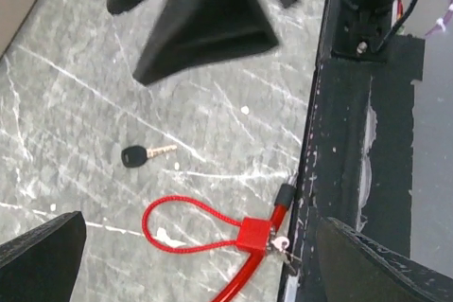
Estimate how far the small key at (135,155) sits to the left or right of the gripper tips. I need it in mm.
left: 88 mm
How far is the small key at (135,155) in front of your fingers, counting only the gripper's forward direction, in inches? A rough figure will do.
9 in
